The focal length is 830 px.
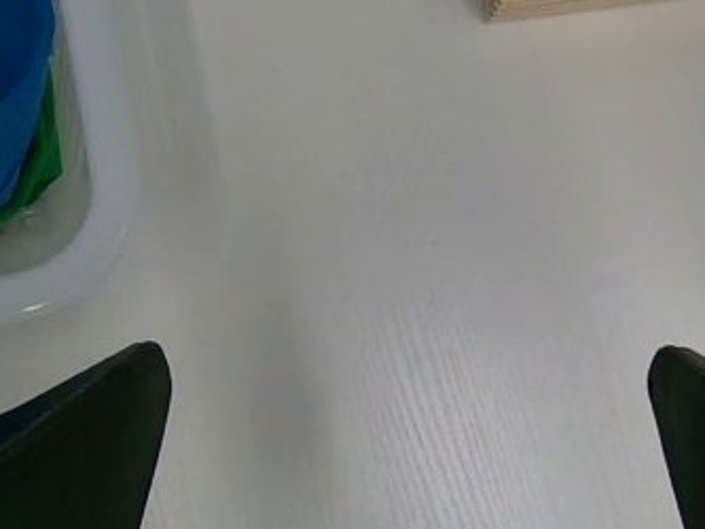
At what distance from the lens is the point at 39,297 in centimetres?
24.3

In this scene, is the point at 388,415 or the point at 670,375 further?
the point at 388,415

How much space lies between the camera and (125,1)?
364 mm

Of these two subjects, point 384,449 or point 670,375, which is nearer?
point 670,375

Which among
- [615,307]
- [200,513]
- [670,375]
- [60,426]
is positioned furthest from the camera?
[615,307]

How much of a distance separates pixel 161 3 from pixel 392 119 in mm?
112

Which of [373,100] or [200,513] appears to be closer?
[200,513]

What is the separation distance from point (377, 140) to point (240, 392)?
12.3 centimetres

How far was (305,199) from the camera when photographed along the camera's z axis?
359mm

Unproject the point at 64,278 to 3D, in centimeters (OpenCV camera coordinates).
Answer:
(-8.2, 0.4, 24.5)

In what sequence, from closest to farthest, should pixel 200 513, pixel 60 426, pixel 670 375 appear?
pixel 60 426 → pixel 670 375 → pixel 200 513

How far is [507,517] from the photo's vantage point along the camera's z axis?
1.143 ft

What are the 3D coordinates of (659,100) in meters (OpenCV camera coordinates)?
(0.147, -0.078, 0.382)

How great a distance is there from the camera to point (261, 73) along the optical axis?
365 mm

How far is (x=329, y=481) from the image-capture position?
344 millimetres

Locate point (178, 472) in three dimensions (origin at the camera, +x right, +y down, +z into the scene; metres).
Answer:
(-0.069, 0.084, 0.338)

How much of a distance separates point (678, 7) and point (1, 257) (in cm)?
32.7

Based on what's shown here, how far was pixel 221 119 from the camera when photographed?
1.182 feet

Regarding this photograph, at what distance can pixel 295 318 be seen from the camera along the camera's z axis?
0.351m

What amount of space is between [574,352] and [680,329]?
53 millimetres

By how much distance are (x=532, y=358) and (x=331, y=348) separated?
88 mm

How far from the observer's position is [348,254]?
1.173ft

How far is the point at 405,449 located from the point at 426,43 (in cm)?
18.1
